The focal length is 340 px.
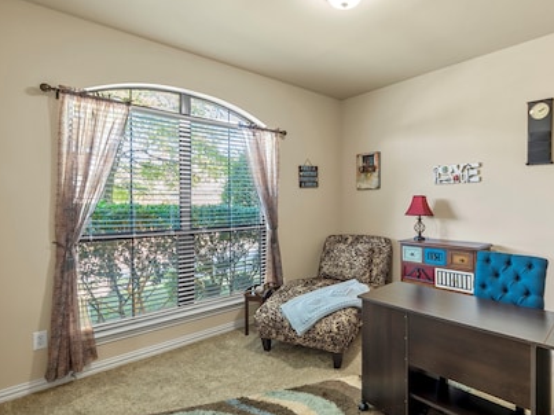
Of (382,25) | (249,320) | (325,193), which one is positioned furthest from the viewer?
(325,193)

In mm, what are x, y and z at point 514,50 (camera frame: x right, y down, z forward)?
(2200, -1454, 2822)

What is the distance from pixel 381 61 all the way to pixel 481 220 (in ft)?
6.22

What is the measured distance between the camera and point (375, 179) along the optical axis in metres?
4.18

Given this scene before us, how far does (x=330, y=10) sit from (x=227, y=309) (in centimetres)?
295

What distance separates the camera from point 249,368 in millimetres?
2895

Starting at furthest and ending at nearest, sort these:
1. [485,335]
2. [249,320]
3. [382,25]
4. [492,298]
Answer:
[249,320] > [382,25] > [492,298] > [485,335]

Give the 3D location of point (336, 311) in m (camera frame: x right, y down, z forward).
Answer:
(0.53, 0.89, 2.96)

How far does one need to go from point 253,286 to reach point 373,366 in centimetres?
192

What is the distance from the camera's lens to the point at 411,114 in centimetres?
378

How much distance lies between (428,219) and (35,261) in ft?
11.5

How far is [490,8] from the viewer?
7.55 ft

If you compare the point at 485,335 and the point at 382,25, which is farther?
the point at 382,25

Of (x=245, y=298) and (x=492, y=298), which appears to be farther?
(x=245, y=298)

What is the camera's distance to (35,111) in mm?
2738

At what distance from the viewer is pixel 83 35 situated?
113 inches

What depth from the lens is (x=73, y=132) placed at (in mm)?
2833

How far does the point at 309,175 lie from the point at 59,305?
275 cm

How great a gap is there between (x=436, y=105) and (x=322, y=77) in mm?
1322

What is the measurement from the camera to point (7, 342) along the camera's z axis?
2.70 metres

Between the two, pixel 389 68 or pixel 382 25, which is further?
pixel 389 68

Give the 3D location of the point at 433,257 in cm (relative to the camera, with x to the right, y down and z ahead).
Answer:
(157, 49, 323)

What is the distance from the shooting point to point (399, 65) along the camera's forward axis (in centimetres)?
341
